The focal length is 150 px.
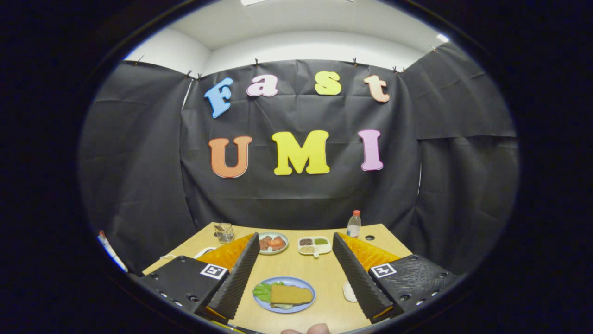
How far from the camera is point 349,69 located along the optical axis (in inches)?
33.50

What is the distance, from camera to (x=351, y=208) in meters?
0.950

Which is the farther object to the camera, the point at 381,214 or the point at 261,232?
the point at 381,214

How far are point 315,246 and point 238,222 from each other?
1.956 ft

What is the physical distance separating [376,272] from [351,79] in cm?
121.0

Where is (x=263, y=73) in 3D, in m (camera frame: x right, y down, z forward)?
(-0.280, -0.829, 0.857)

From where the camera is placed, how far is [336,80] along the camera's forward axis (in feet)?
2.837

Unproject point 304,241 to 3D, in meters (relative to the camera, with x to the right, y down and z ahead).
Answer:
(0.019, 0.417, 0.678)

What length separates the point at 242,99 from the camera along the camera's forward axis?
88.0cm

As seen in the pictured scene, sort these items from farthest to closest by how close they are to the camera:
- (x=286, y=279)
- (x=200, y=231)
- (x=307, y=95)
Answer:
(x=307, y=95) > (x=200, y=231) > (x=286, y=279)

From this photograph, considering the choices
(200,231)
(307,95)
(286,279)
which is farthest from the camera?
(307,95)

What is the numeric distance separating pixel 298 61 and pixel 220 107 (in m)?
0.722

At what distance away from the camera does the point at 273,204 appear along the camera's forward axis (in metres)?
0.939

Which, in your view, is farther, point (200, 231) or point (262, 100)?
point (262, 100)

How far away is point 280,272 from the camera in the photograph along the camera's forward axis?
1.491ft

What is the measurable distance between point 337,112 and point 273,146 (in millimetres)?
496

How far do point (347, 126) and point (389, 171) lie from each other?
0.465 m

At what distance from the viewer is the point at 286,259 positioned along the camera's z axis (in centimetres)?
54.8

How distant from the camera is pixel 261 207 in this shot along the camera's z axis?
0.939 meters

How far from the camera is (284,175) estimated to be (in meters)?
0.942

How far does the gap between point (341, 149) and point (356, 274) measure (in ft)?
2.974

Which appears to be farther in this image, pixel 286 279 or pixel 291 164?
pixel 291 164

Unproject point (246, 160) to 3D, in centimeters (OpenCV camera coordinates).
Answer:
(-35.6, -7.2, 92.7)
